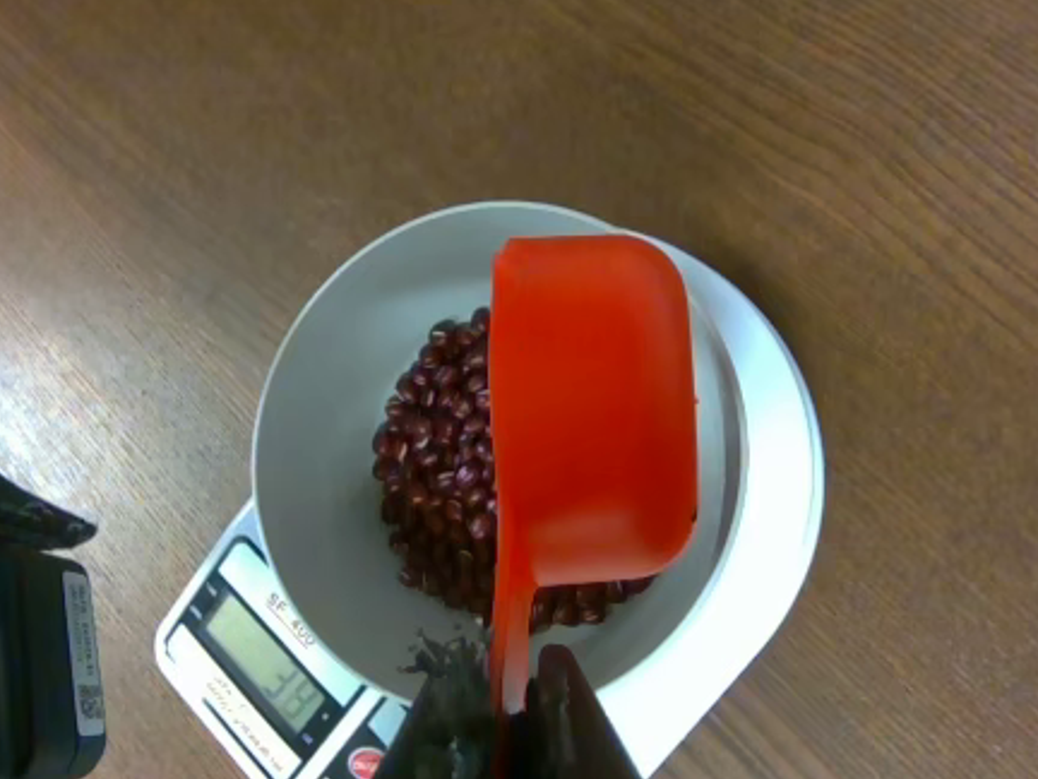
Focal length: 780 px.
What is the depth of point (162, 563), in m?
0.298
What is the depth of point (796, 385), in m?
0.212
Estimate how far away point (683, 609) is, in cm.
17.2
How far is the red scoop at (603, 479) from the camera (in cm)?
10.0
